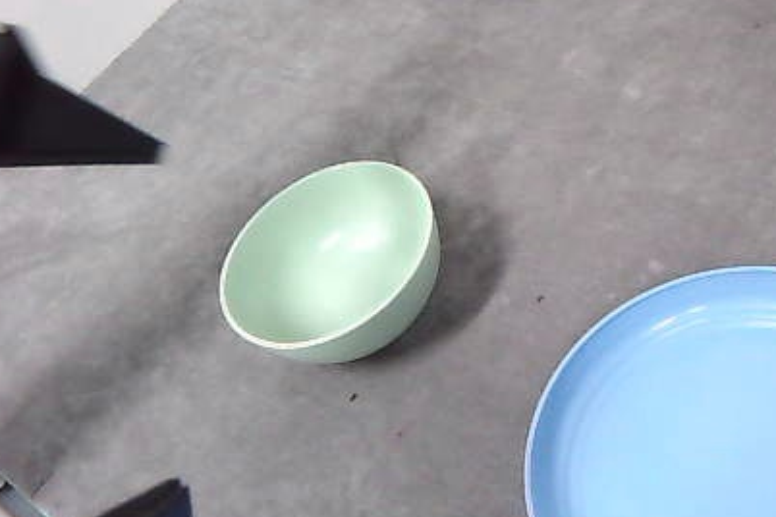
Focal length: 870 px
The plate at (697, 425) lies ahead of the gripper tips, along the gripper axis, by 26.4 centimeters.
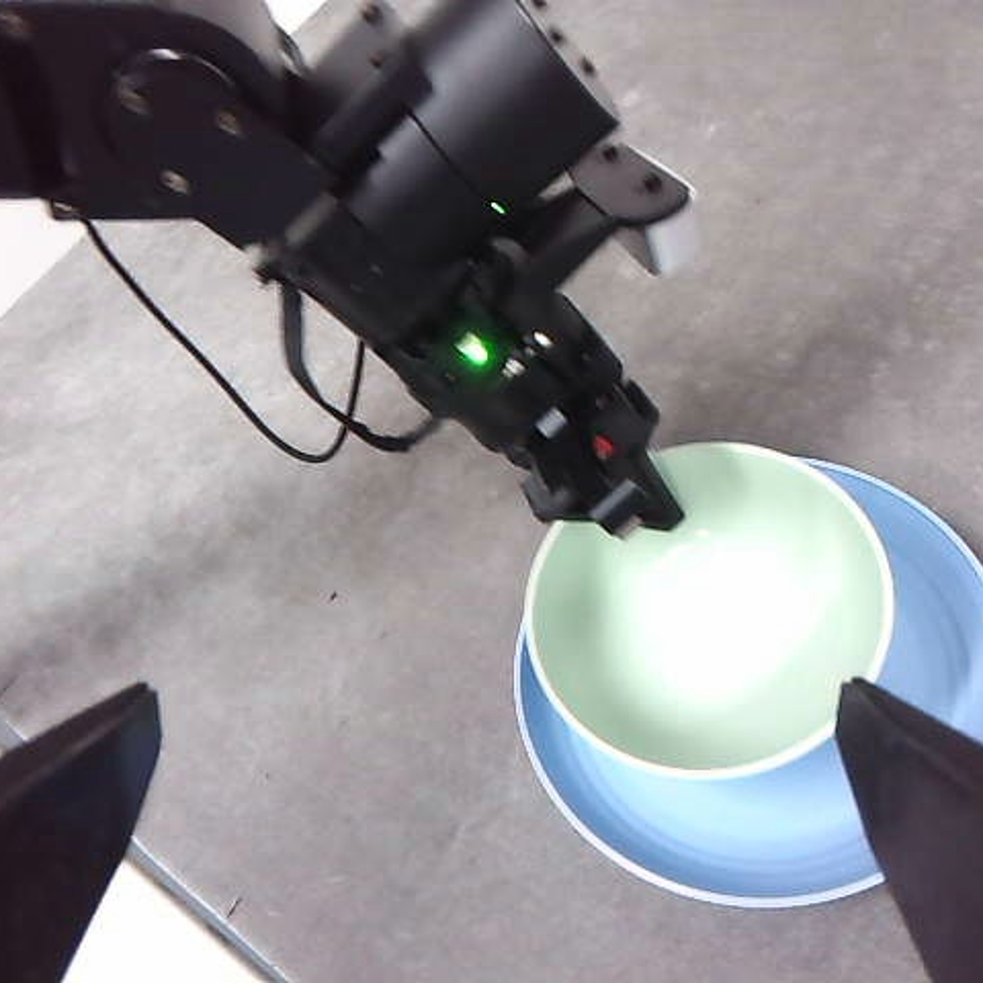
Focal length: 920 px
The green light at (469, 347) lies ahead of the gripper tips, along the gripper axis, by 19.9 centimeters.
